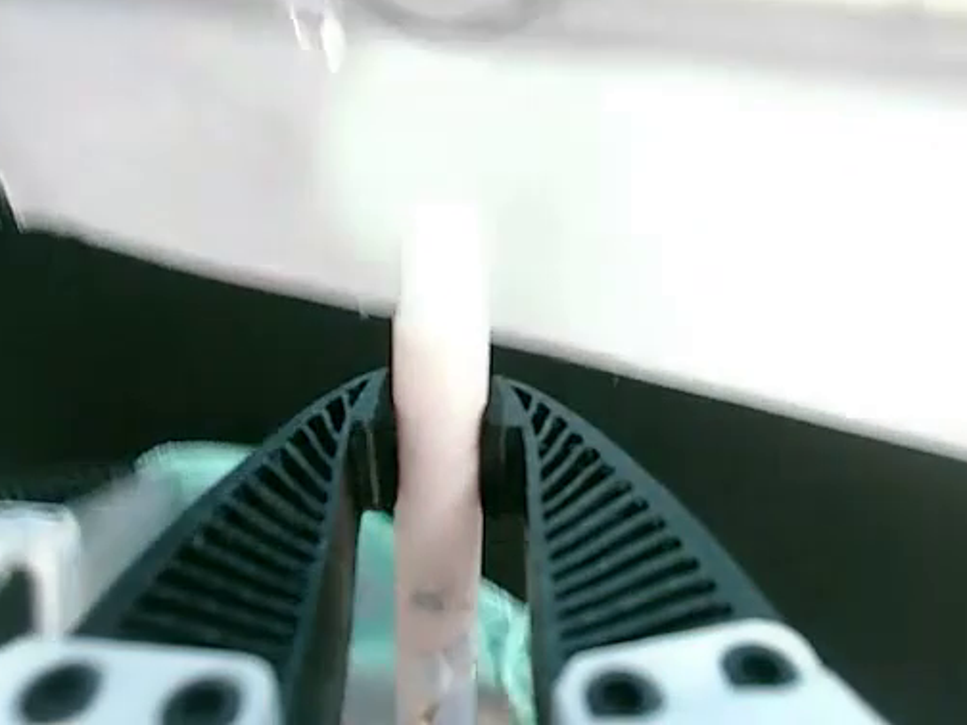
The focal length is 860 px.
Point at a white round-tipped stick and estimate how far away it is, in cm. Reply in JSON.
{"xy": [436, 495], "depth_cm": 12.9}
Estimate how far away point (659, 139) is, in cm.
39.7
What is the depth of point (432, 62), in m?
0.421
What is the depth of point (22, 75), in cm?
58.7
